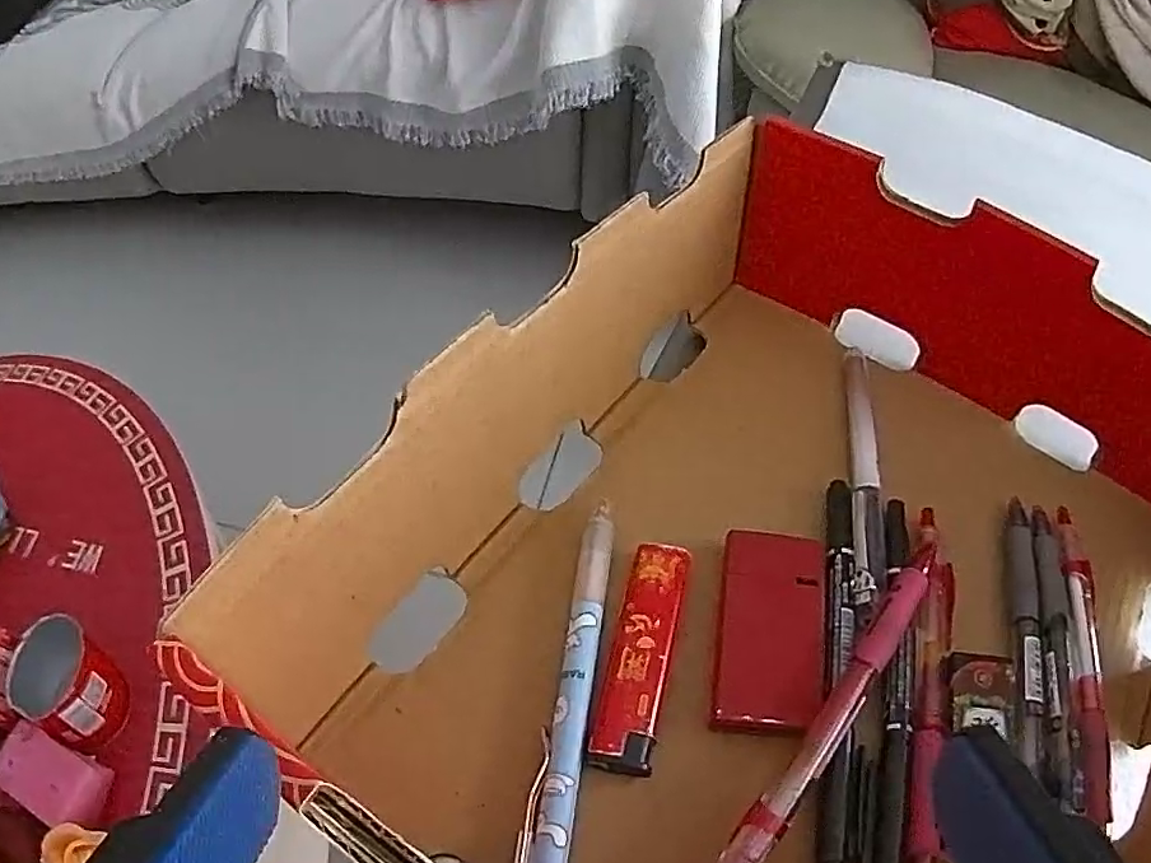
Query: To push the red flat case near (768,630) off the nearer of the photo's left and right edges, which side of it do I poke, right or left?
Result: Left
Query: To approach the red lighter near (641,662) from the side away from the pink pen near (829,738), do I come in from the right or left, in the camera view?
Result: Left
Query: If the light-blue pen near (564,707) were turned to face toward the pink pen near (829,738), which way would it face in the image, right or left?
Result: Right
